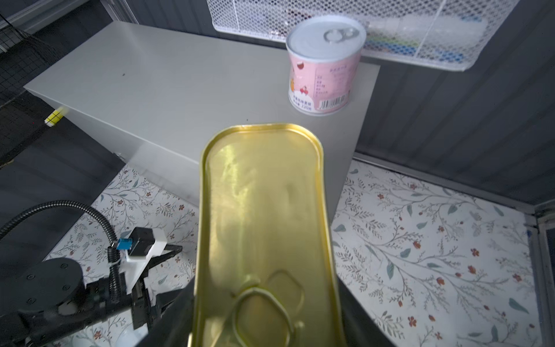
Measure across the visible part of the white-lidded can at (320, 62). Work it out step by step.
True span ~ 6.6 cm
Edge pixels: (289, 54), (355, 73)
Span in the image = sqrt((355 - 289)**2 + (73 - 54)**2) = 69 px
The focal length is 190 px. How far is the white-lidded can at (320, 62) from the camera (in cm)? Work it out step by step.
Depth = focal length * true span / span in the image = 190 * 6.6 / 69 = 18.2 cm
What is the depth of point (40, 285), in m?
0.225
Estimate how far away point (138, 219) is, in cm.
57.5
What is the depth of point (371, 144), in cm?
56.8
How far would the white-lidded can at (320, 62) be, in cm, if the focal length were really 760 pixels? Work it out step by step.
Depth = focal length * true span / span in the image = 760 * 6.6 / 69 = 72.7 cm
